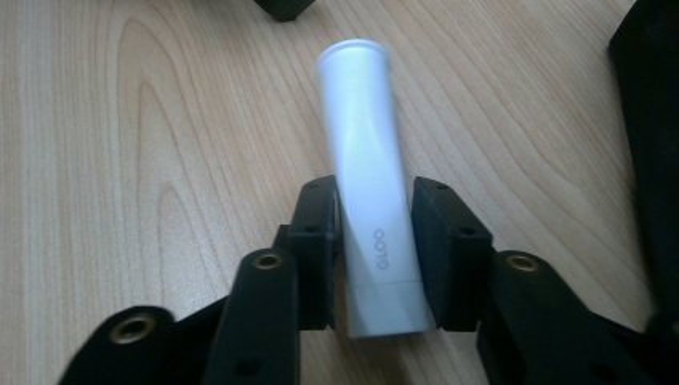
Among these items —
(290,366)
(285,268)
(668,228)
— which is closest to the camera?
(290,366)

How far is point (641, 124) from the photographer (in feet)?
0.380

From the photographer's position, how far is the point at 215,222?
11.3 cm

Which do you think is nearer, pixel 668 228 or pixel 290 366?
pixel 290 366

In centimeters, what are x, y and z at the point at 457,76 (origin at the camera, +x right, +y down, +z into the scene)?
(4.7, -4.6, 13.9)

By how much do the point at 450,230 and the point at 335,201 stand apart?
32 millimetres

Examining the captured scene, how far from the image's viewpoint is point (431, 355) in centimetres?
9.7

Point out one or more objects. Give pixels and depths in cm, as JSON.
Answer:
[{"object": "white glue stick", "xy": [364, 145], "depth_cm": 9.3}]

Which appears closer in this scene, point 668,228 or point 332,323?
point 332,323

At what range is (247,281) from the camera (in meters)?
0.064

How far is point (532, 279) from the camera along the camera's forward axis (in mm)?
63

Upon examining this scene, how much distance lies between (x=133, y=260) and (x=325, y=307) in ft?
0.229

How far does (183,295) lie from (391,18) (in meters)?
0.137

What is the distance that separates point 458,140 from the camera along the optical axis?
0.126m

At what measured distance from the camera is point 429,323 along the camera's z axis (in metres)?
0.085

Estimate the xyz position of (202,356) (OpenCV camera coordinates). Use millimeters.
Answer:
(-25, 30, 63)

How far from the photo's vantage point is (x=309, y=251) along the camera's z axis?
7.2cm

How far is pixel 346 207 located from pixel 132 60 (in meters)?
0.118
